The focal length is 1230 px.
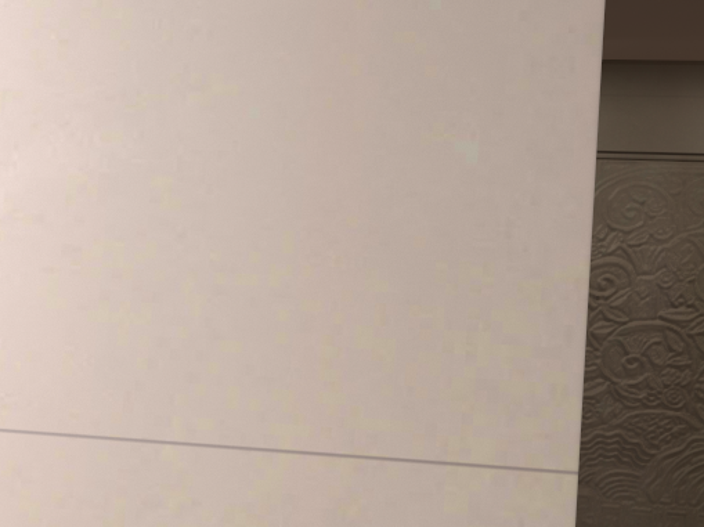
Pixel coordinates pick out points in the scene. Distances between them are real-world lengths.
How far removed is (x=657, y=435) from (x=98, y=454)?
3.77 m

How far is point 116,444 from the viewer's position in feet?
2.06

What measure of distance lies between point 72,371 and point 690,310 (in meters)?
3.82

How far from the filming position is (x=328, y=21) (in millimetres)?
649

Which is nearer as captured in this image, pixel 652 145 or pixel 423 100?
pixel 423 100

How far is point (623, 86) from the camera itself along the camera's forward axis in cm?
435

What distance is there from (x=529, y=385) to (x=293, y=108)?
7.3 inches

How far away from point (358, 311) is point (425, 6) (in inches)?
6.3

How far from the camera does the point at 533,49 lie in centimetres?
63

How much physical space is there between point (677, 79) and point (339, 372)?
12.9 feet

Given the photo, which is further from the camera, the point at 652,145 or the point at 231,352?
the point at 652,145

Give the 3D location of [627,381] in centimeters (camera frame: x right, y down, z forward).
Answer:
(94, 40, 423)

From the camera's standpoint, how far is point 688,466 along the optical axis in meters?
4.16

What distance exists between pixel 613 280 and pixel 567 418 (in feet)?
12.3

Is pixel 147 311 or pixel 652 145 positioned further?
pixel 652 145

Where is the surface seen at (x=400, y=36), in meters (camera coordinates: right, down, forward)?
(0.02, -0.12, 0.64)

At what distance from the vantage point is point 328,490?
612mm

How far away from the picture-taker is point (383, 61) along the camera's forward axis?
642 millimetres

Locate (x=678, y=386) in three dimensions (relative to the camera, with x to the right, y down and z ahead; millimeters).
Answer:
(1100, 418, 4201)

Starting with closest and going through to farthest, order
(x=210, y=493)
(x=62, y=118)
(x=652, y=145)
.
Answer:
(x=210, y=493)
(x=62, y=118)
(x=652, y=145)

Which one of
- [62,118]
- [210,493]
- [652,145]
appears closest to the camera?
[210,493]

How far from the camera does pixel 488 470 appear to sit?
605 mm

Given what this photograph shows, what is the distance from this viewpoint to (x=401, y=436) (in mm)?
612
